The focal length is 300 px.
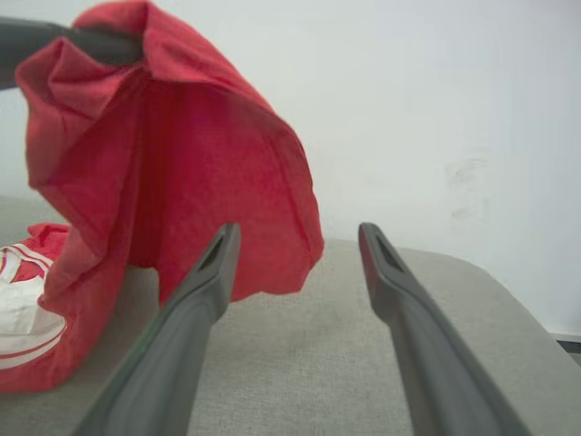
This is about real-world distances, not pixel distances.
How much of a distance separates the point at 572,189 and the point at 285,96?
0.674 meters

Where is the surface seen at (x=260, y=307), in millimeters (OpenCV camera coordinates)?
(-33, 97, 320)

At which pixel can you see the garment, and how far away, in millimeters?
[181, 152], 171 millimeters

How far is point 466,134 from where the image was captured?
60.1 cm

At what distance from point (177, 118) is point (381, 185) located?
1.830ft

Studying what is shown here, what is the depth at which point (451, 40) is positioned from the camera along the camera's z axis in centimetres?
53.8

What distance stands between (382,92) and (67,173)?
0.578 metres

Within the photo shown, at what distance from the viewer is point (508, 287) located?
73.6 cm

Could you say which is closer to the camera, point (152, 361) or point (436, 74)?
point (152, 361)

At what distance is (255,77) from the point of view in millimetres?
581

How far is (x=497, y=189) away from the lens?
0.642 metres

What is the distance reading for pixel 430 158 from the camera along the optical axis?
2.048 feet

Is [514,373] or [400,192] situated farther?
[400,192]

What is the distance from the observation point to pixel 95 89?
119mm

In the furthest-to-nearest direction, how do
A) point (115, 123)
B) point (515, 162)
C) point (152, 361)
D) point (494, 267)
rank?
point (494, 267) → point (515, 162) → point (115, 123) → point (152, 361)

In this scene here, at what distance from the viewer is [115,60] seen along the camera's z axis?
125 mm

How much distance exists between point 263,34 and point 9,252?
527 millimetres

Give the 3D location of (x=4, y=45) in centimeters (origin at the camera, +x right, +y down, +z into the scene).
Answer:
(-10.3, -6.2, 10.1)
